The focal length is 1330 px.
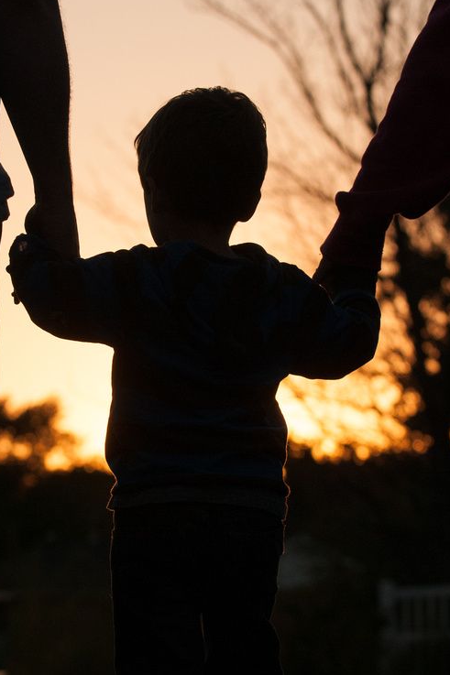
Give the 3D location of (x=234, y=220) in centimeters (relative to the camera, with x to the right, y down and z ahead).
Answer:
(2, -22, 245)

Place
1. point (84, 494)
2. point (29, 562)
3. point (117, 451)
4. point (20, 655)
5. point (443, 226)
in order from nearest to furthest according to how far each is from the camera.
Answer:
1. point (117, 451)
2. point (443, 226)
3. point (20, 655)
4. point (29, 562)
5. point (84, 494)

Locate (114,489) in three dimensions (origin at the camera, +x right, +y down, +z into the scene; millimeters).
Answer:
(-194, 267, 2329)

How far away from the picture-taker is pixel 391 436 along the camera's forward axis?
13.2 meters

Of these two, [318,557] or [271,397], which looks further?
[318,557]

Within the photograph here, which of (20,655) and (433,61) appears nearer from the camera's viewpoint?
(433,61)

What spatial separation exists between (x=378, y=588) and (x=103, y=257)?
12.3m

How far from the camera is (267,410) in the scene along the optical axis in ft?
7.72

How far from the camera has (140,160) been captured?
2476 mm

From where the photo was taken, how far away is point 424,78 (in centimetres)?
251

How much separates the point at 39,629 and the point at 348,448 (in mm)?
5663

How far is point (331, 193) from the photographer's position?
13346mm

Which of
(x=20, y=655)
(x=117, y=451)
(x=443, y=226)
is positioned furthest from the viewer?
(x=20, y=655)

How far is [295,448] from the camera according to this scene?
1349cm

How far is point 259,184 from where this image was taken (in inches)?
97.3

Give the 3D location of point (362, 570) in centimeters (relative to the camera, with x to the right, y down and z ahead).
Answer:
(150, 255, 1456)

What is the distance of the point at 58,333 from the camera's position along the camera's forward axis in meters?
2.29

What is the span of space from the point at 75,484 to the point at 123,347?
5279 centimetres

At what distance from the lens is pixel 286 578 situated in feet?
151

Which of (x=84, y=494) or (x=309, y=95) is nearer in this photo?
(x=309, y=95)

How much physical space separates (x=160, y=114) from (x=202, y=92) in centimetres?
9

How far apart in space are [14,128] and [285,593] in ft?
42.3

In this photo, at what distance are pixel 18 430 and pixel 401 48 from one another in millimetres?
55615
